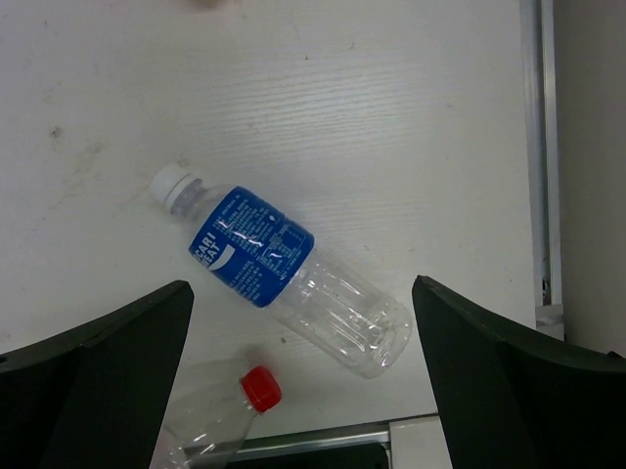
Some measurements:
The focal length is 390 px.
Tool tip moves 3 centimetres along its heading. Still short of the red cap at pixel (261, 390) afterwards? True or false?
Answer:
false
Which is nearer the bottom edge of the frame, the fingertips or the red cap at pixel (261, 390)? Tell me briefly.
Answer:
The red cap at pixel (261, 390) is nearer the bottom of the frame than the fingertips.
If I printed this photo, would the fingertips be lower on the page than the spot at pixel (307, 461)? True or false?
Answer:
False.
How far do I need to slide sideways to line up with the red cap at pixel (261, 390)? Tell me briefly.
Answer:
My estimate is 3.6 centimetres left.
